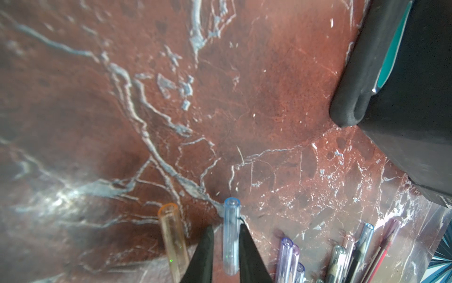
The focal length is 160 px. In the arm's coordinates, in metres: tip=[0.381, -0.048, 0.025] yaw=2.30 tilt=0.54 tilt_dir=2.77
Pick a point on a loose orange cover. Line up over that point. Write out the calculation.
Loose orange cover: at (172, 235)
Going straight down, the gripper lands at: (225, 229)
Gap right in the image ≈ -0.031 m
Gap up in the image ≈ 0.007 m (measured parallel to the ground, though from here the point appears below the landing spot)
Image right, in the arm's axes = (cos(yaw), sin(yaw)) = (cos(2.30), sin(2.30)) = (-0.666, 0.746)
Image up, in the arm's axes = (-sin(yaw), cos(yaw)) = (-0.746, -0.666)
Move = gap right × image right + gap up × image up = -0.031 × (-0.666, 0.746) + 0.007 × (-0.746, -0.666) = (0.015, -0.028) m
Goal = tip + move = (0.381, -0.048) + (0.015, -0.028) = (0.396, -0.076) m
Length of the move = √(0.015² + (-0.028)²) = 0.032 m
Lined up before moving (within 0.02 m)? 0.032 ≥ 0.02, so no
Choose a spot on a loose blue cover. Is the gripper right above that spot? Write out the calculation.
Loose blue cover: at (231, 235)
Going straight down, the gripper lands at: (225, 229)
Gap right in the image ≈ 0.004 m
Gap up in the image ≈ -0.005 m
Image right, in the arm's axes = (cos(yaw), sin(yaw)) = (cos(2.30), sin(2.30)) = (-0.666, 0.746)
Image up, in the arm's axes = (-sin(yaw), cos(yaw)) = (-0.746, -0.666)
Move = gap right × image right + gap up × image up = 0.004 × (-0.666, 0.746) + (-0.005) × (-0.746, -0.666) = (0.001, 0.006) m
Goal = tip + move = (0.381, -0.048) + (0.001, 0.006) = (0.382, -0.042) m
Length of the move = √(0.001² + 0.006²) = 0.006 m
Lined up (within 0.02 m)? 0.006 < 0.02, so yes
